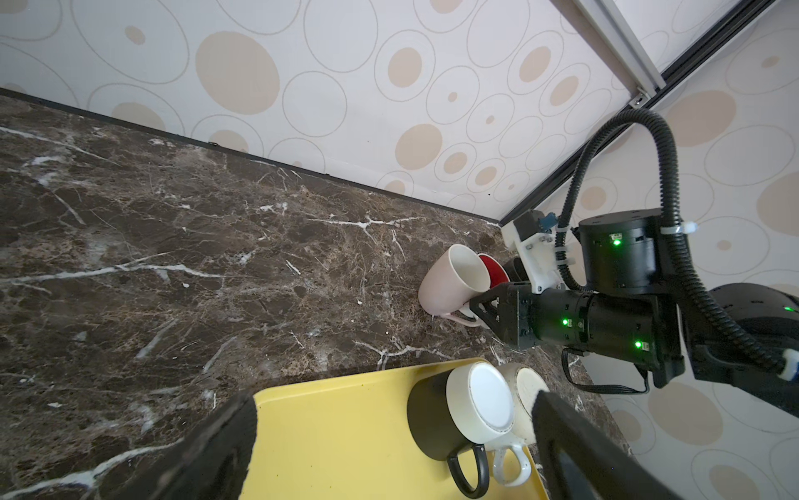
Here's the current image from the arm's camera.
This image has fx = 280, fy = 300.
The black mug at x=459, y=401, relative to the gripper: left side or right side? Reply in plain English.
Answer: Going by the photo, right.
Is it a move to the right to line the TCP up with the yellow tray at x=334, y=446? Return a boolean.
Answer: false
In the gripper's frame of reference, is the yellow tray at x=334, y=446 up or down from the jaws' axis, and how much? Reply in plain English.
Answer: The gripper should go 21.0 cm down.
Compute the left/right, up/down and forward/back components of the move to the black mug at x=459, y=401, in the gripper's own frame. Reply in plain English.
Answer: Shift 6.9 cm right, 17.6 cm down and 13.4 cm forward.
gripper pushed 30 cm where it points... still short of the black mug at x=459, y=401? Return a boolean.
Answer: false
